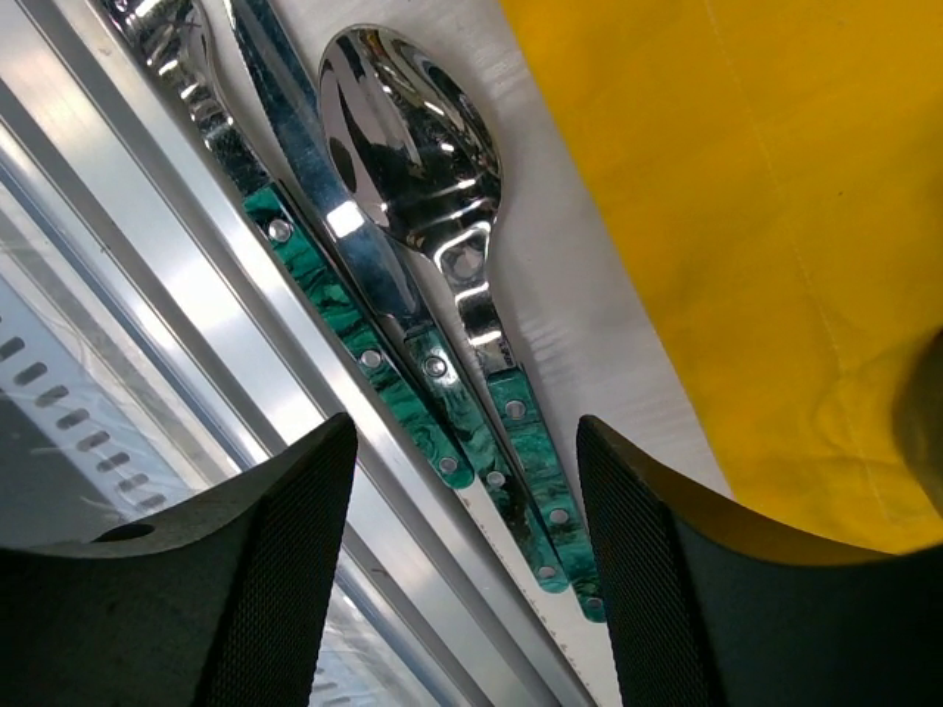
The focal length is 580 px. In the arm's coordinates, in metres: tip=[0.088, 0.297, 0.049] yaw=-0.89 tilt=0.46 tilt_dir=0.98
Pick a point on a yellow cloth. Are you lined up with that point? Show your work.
Yellow cloth: at (755, 143)
Spot straight below the gripper: (479, 366)
Gap right in the picture ~ 0.068 m
Gap up in the picture ~ 0.067 m
Picture right, in the arm's axes = (cos(yaw), sin(yaw)) = (cos(-0.89), sin(-0.89)) = (0.629, -0.777)
Picture up, in the arm's axes = (-sin(yaw), cos(yaw)) = (0.777, 0.629)
Move = gap right * picture right + gap up * picture up = 0.068 * (0.629, -0.777) + 0.067 * (0.777, 0.629) = (0.095, -0.011) m
Target = tip + move = (0.088, 0.297) + (0.095, -0.011) = (0.183, 0.286) m
Length of the move = sqrt(0.095**2 + (-0.011)**2) = 0.096 m
Lined up (within 0.02 m)? 0.096 >= 0.02, so no
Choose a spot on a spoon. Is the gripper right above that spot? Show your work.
Spoon: at (410, 146)
Spot straight below the gripper: (479, 366)
Gap right in the picture ~ -0.015 m
Gap up in the picture ~ 0.066 m
Picture right, in the arm's axes = (cos(yaw), sin(yaw)) = (cos(-0.89), sin(-0.89)) = (0.629, -0.777)
Picture up, in the arm's axes = (-sin(yaw), cos(yaw)) = (0.777, 0.629)
Move = gap right * picture right + gap up * picture up = -0.015 * (0.629, -0.777) + 0.066 * (0.777, 0.629) = (0.042, 0.053) m
Target = tip + move = (0.088, 0.297) + (0.042, 0.053) = (0.130, 0.350) m
Length of the move = sqrt(0.042**2 + 0.053**2) = 0.068 m
Lined up (within 0.02 m)? 0.068 >= 0.02, so no
